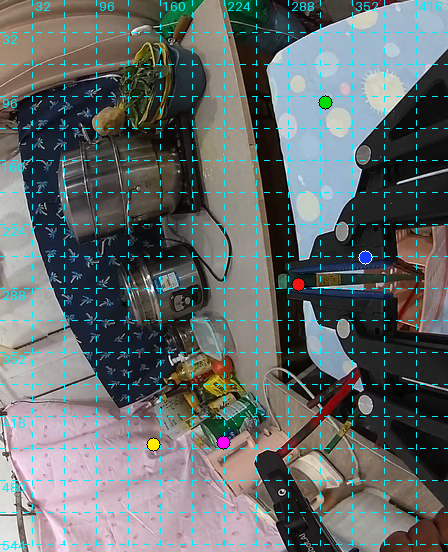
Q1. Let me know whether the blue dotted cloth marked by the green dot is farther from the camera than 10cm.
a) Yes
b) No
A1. a

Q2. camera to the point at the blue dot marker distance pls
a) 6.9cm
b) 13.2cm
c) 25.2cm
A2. a

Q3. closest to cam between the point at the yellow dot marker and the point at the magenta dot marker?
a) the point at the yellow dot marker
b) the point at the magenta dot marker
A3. b

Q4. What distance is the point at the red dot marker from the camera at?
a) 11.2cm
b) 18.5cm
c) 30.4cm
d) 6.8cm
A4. a

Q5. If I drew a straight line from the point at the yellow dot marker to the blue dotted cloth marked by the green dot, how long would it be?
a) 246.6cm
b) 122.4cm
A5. b

